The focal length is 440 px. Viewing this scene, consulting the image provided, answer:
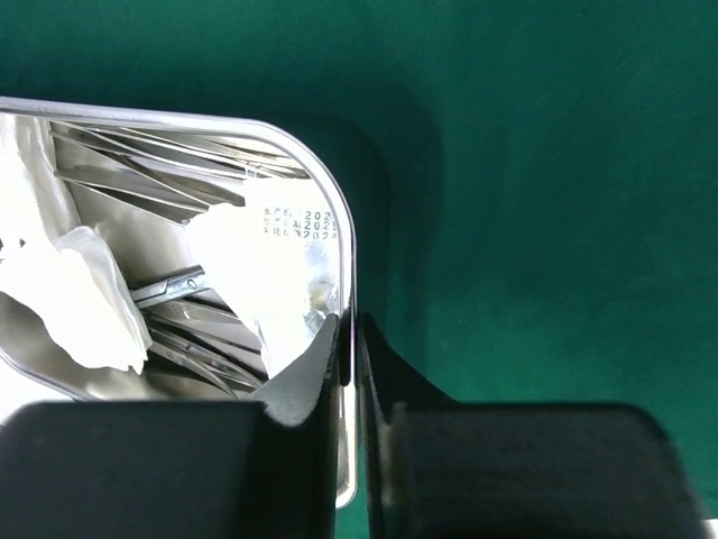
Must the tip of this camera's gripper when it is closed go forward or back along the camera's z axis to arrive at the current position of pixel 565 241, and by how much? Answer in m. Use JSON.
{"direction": "back", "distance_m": 0.019}

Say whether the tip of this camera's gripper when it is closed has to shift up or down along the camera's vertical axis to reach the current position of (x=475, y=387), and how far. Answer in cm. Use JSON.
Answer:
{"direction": "down", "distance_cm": 2.7}

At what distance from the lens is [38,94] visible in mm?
201

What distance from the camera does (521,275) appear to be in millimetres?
141

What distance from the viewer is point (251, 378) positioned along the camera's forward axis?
21.9 centimetres

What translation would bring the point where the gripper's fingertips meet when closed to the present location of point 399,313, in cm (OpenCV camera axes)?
(1.9, -0.2, 2.0)

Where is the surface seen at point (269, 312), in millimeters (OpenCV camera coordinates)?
(-34, 18, 178)

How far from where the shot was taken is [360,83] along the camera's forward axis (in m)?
0.135

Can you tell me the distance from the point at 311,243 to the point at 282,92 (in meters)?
0.052

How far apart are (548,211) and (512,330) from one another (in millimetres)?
45

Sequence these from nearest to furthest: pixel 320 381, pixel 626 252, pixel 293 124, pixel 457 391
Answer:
pixel 320 381
pixel 626 252
pixel 293 124
pixel 457 391

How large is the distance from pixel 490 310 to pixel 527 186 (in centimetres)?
4.5

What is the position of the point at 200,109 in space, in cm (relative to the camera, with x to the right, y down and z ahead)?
(-5.9, -6.1, 16.6)

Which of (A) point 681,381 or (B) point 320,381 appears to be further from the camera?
(A) point 681,381

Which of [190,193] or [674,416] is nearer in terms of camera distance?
[674,416]

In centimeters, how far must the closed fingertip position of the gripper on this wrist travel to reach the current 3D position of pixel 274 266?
4.0

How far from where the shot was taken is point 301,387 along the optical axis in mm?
85

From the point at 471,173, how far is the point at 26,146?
0.195m

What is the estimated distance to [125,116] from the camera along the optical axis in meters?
0.134

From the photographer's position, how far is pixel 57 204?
0.206 metres

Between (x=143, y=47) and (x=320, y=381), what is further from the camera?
(x=143, y=47)

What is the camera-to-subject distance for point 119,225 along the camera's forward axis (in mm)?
209

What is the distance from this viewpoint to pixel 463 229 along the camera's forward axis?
0.142 metres

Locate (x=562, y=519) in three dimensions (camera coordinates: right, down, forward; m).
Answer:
(0.014, 0.017, 0.029)

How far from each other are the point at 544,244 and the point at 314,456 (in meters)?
0.101

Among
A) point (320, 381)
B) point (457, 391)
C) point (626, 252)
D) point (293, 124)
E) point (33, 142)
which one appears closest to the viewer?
point (320, 381)

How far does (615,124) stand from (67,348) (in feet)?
0.864
